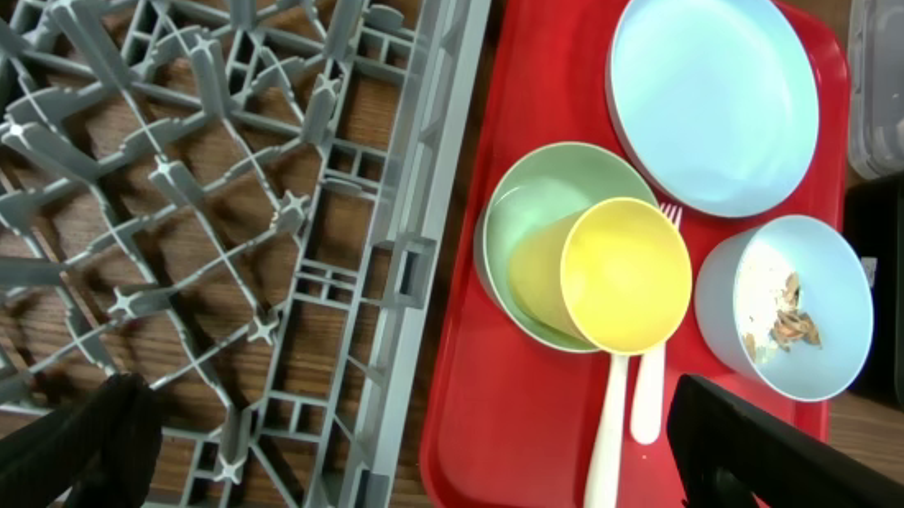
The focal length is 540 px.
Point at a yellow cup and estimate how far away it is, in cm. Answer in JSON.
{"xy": [602, 267], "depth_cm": 32.0}
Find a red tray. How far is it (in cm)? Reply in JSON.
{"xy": [518, 392], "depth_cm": 33.3}
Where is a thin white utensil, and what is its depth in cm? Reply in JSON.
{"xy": [646, 411], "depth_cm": 34.6}
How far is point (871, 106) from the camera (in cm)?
43.9
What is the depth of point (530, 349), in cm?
33.8
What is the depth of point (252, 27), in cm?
29.5
